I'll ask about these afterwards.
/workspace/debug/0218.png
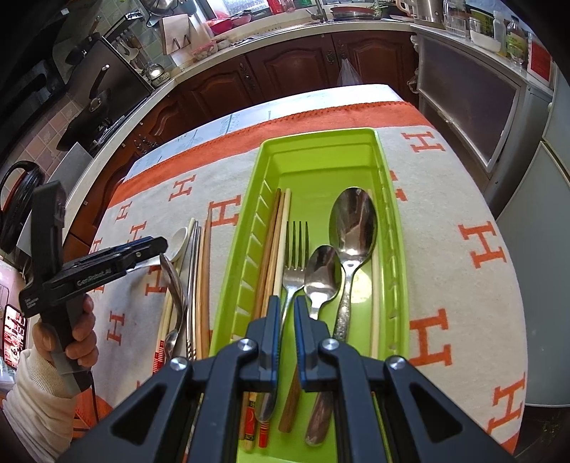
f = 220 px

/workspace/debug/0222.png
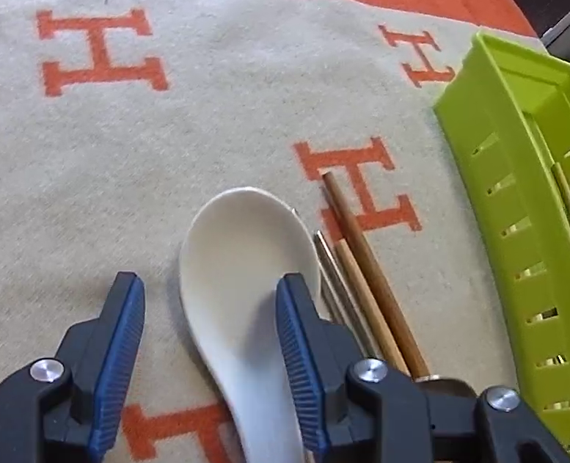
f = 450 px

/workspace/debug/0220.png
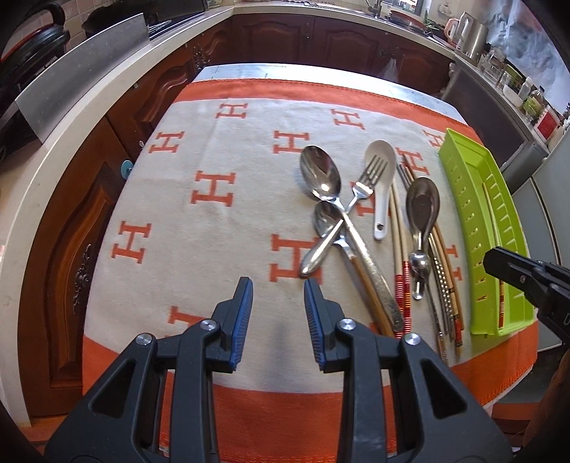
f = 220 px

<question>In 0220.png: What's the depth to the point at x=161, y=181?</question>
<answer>approx. 231mm</answer>
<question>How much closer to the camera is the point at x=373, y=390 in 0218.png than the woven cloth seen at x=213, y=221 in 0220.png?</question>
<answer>144mm</answer>
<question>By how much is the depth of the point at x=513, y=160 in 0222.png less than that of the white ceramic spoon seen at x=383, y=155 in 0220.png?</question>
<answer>50mm</answer>
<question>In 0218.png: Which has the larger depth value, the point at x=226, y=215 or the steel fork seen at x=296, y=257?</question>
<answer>the point at x=226, y=215</answer>
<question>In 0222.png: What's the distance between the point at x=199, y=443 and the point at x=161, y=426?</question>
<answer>approx. 12mm</answer>
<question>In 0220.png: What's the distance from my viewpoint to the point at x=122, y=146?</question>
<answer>approx. 300mm</answer>
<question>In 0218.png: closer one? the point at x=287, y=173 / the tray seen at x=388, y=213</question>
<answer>the tray seen at x=388, y=213</answer>
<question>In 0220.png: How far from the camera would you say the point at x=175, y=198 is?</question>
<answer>approx. 220mm</answer>
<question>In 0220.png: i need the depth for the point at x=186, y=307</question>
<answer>approx. 169mm</answer>
